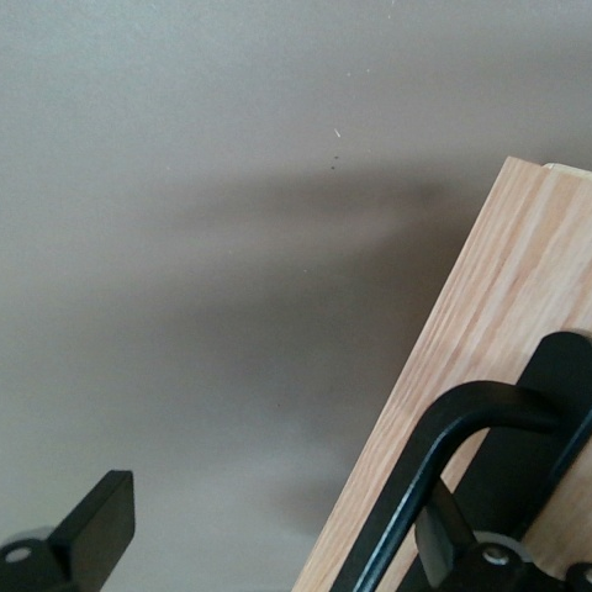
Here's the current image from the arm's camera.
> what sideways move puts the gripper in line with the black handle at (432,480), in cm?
4.6 centimeters right
